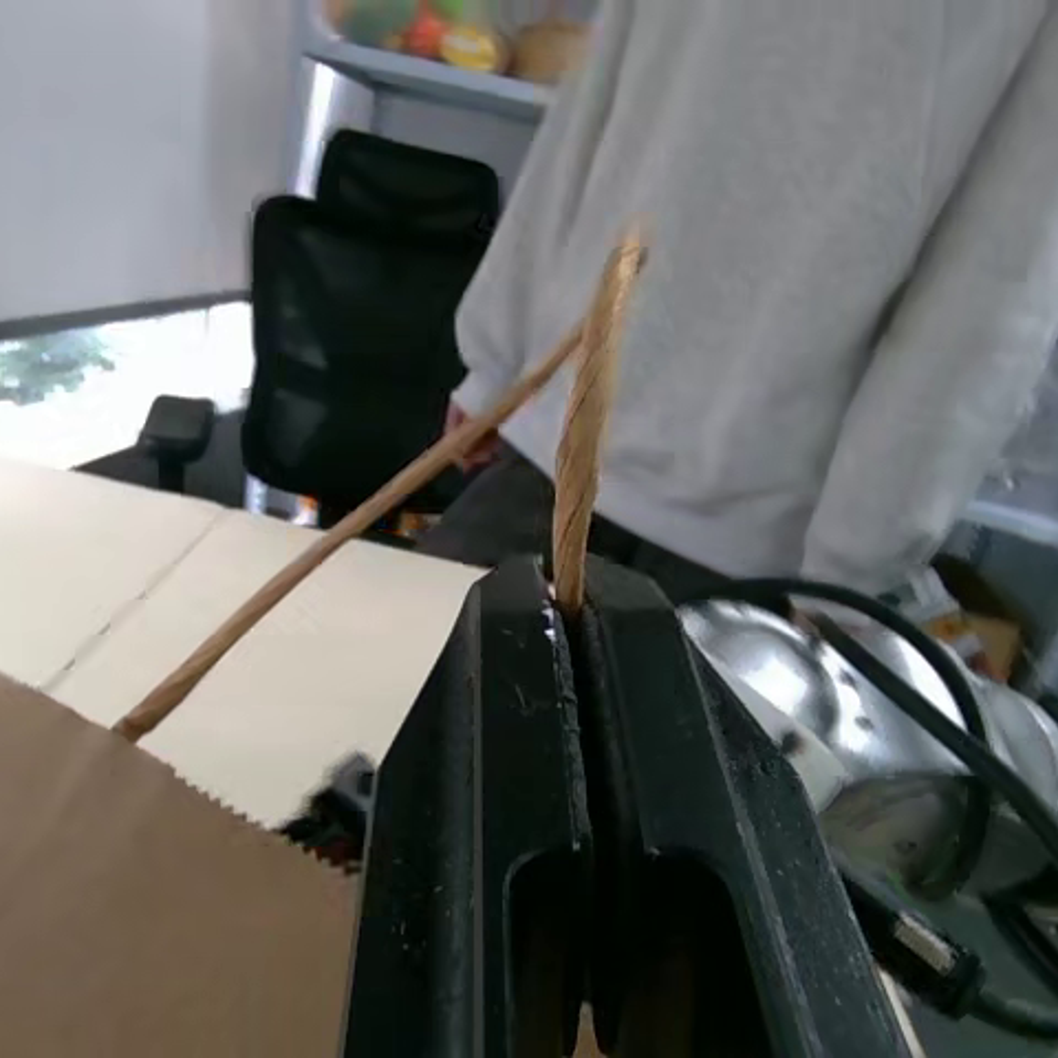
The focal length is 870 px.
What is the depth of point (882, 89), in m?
0.526
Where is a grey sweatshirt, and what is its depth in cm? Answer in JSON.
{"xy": [818, 243], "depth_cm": 56.9}
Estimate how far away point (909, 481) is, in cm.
54.9
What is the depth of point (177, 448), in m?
1.045
